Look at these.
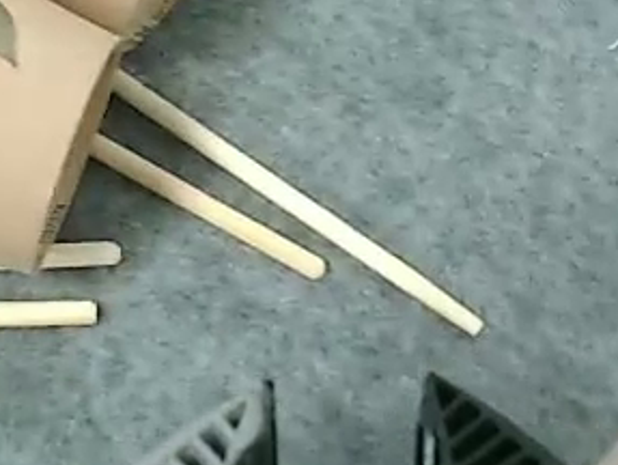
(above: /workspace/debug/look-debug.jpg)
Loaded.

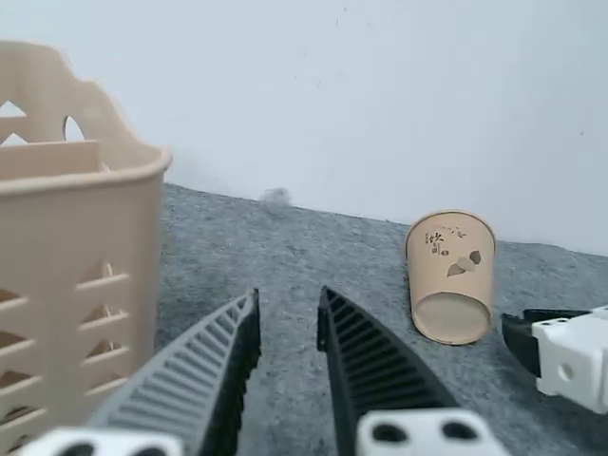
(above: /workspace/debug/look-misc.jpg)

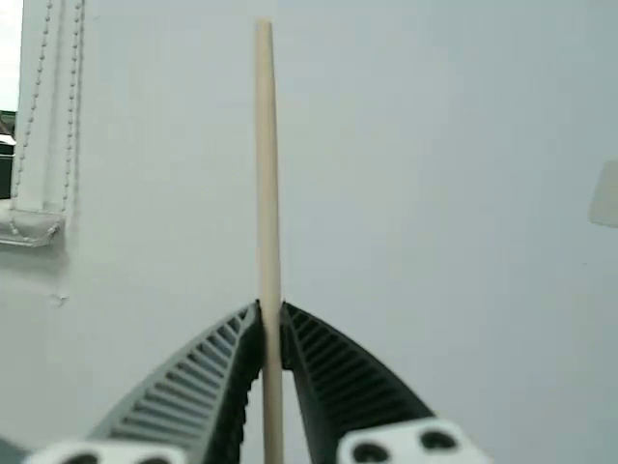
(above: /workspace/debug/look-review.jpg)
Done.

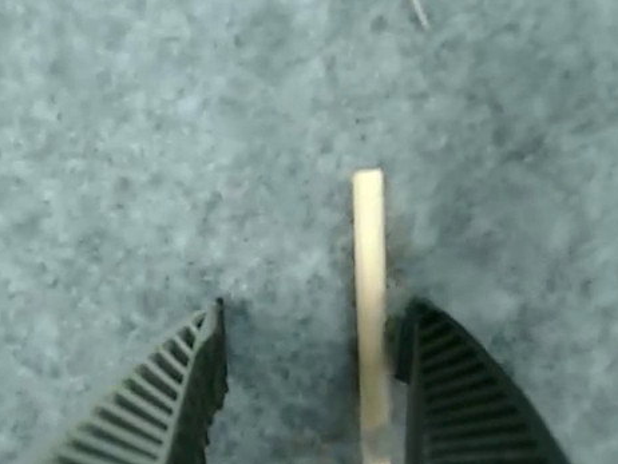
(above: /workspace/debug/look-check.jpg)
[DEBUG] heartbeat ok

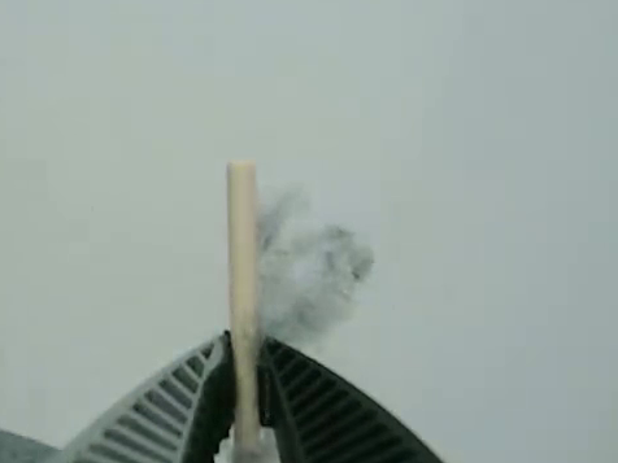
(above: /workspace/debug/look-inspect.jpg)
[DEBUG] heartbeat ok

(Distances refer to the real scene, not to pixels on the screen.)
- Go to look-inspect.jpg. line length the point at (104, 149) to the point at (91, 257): 7.6 cm.
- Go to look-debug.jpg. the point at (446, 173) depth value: 22.5 cm.
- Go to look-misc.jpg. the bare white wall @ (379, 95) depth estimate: 35.4 cm.
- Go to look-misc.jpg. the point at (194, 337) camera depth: 10.4 cm.
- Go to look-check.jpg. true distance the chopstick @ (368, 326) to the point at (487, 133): 5.1 cm.
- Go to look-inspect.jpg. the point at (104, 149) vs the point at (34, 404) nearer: The point at (104, 149).
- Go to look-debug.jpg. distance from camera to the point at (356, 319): 20.9 cm.
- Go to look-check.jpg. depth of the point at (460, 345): 11.1 cm.
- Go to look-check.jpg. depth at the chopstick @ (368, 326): 14.0 cm.
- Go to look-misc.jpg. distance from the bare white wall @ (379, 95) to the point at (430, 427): 31.8 cm.
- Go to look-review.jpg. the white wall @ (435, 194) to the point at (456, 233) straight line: 4.4 cm.
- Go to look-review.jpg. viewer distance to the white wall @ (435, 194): 42.5 cm.
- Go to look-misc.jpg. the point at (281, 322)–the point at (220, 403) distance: 16.4 cm.
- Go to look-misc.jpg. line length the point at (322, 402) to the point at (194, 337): 13.2 cm.
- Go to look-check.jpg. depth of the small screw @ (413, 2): 13.0 cm.
